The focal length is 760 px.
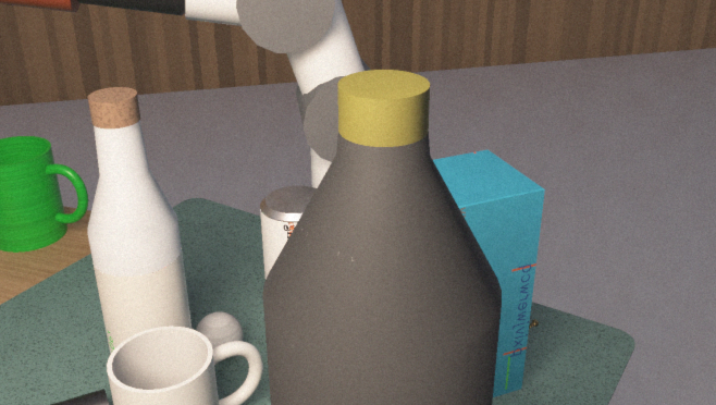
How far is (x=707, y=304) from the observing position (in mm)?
1864

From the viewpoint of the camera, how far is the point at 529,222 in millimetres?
505

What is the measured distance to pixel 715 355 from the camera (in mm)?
1693

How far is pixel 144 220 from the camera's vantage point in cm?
49.6

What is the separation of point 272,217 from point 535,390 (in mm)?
236

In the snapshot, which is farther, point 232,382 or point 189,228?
point 189,228

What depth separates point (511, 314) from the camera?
0.536 meters

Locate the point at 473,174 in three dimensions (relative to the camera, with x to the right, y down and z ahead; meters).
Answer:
(0.078, -0.019, 0.516)

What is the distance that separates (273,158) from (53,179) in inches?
74.30

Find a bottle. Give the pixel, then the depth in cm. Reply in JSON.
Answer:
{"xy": [132, 226], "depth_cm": 49.4}

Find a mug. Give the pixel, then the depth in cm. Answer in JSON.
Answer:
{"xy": [24, 193], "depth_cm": 73.4}

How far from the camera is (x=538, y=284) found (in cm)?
194.3

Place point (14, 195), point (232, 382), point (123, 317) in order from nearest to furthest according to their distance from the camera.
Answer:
point (123, 317) < point (232, 382) < point (14, 195)

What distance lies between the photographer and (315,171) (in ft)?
2.080

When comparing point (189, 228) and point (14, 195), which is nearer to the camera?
point (14, 195)

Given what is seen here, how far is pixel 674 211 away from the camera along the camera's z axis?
228.3cm

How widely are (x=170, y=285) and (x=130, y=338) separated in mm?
43

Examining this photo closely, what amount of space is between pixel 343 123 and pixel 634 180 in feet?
7.887

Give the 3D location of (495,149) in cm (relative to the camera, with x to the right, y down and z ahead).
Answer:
(48.7, -18.7, 269.8)
